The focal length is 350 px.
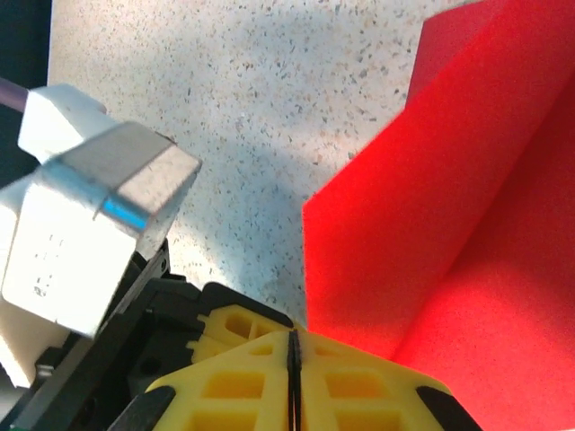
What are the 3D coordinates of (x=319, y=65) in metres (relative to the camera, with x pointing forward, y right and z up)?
(0.167, 0.015, 0.073)

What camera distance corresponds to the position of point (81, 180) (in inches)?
2.67

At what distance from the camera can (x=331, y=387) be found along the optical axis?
70 millimetres

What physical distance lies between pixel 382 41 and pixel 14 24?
1.881ft

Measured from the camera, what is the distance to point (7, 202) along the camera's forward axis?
0.067 meters

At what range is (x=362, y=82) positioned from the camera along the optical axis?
0.151 metres

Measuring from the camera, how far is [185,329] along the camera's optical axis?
12.1 cm

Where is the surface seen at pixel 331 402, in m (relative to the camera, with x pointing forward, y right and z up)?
(0.058, 0.007, -0.030)

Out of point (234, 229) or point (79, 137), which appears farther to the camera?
point (234, 229)

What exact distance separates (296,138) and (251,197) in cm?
4.5

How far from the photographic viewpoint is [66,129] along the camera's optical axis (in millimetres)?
96

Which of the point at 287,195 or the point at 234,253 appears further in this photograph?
the point at 234,253

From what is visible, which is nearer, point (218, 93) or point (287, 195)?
point (287, 195)

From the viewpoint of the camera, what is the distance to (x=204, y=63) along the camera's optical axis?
232mm

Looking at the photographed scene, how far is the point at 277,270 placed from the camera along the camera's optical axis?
0.187 m

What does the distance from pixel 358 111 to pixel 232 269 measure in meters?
0.118

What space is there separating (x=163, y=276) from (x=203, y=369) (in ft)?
0.330

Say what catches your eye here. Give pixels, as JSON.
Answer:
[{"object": "paper", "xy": [449, 207]}]
